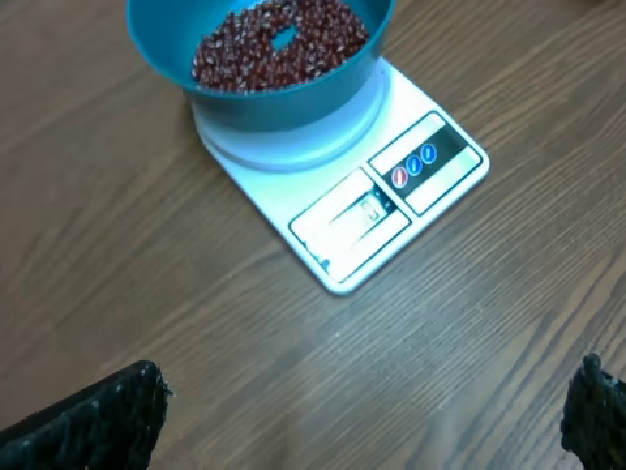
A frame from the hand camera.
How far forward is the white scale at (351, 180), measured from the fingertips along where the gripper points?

Still 21.8 cm.

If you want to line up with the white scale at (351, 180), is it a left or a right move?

Going by the photo, left.

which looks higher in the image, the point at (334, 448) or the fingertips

In the image, the fingertips appear higher than the point at (334, 448).

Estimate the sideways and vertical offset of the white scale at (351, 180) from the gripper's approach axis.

Shift 1.5 cm to the left and 2.5 cm down.

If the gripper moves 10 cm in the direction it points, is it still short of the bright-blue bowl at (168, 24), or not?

yes

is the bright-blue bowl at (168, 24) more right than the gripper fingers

no

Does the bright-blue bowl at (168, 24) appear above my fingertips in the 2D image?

Yes.

